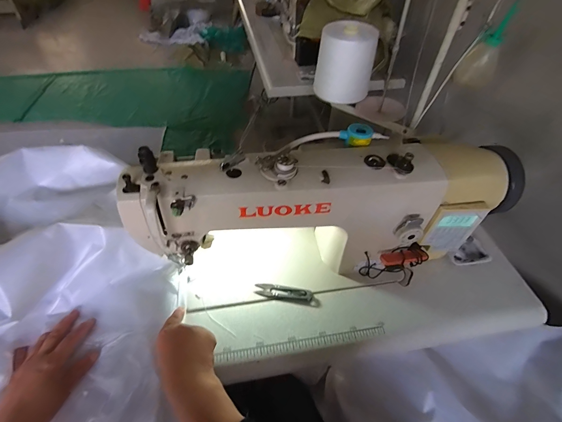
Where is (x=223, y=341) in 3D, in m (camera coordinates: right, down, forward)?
(-0.090, 0.206, 0.469)

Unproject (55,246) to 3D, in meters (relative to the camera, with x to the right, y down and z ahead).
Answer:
(-0.327, 0.051, 0.432)

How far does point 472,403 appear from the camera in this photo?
662 mm

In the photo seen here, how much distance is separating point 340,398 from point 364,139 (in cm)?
62.2

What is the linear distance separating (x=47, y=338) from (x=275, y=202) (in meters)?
0.384

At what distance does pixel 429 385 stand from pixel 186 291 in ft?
1.700

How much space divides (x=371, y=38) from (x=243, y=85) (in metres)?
2.015

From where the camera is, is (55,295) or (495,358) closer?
(55,295)

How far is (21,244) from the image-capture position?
421mm

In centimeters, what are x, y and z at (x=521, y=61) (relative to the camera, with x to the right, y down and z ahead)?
(64.3, -39.9, 79.4)

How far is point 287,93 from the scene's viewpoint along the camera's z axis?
108.9 centimetres

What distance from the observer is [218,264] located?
564 millimetres

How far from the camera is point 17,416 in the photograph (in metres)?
0.353

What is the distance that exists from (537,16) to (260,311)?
966 millimetres

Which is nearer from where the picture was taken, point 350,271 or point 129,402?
point 129,402

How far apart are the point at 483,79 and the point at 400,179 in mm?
413

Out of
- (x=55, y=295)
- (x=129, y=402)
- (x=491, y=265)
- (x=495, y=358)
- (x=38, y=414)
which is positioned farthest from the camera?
(x=495, y=358)

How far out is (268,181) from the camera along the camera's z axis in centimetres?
39.6

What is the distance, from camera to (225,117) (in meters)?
2.604

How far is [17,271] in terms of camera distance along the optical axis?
406 millimetres

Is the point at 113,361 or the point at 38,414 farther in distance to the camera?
the point at 113,361

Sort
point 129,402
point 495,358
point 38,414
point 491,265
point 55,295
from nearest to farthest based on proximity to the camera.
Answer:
point 38,414, point 129,402, point 55,295, point 491,265, point 495,358

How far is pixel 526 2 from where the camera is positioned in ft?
2.423
